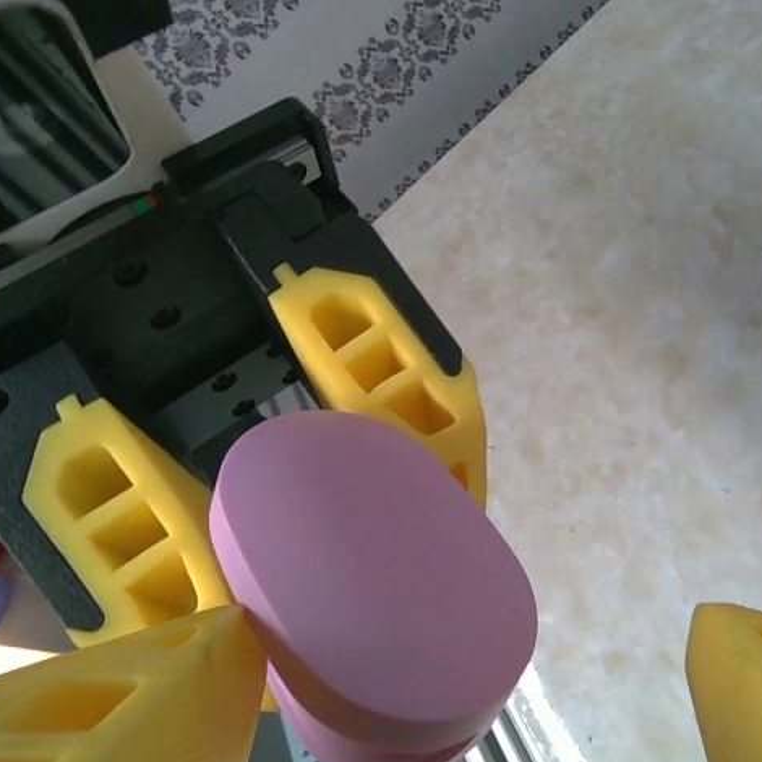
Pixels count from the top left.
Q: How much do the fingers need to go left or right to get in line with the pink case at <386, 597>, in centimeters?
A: Left by 1.3 centimeters
